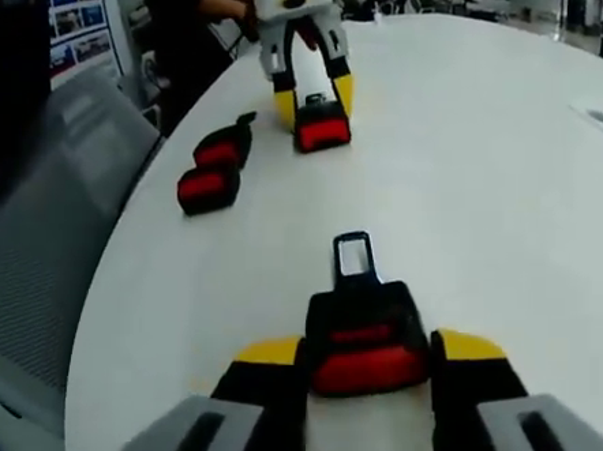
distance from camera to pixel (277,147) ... 29.1 cm.
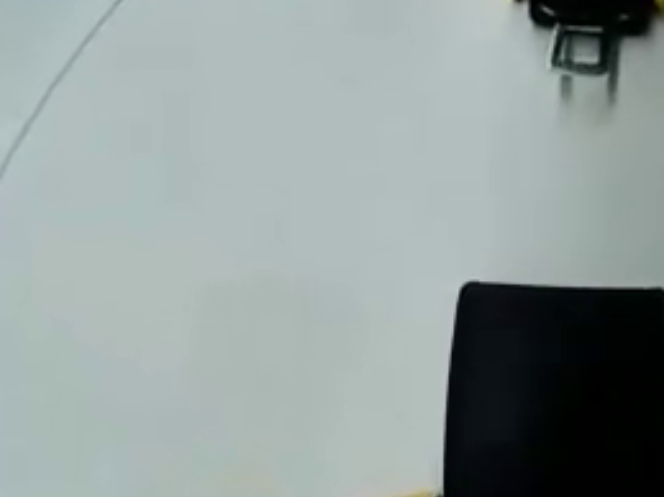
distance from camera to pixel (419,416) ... 14.1 cm.
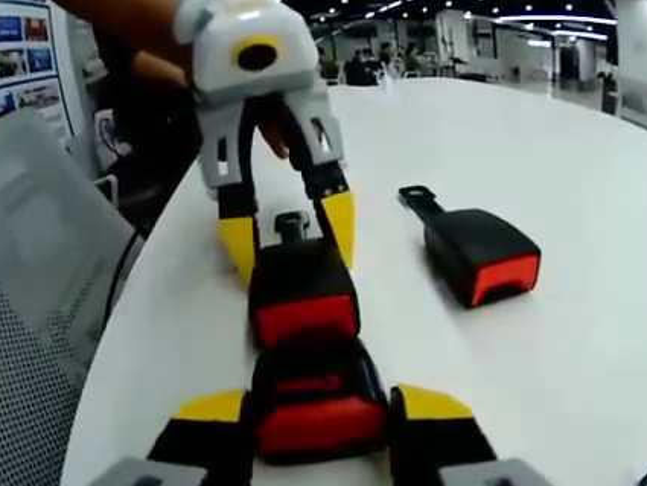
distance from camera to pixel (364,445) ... 9.8 cm.
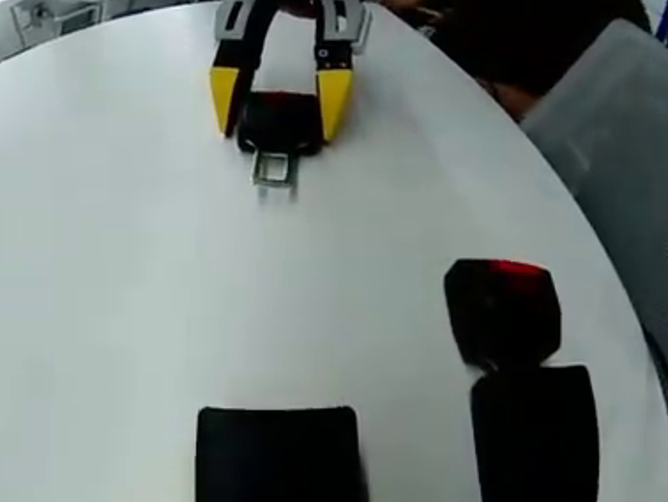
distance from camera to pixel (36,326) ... 14.0 cm.
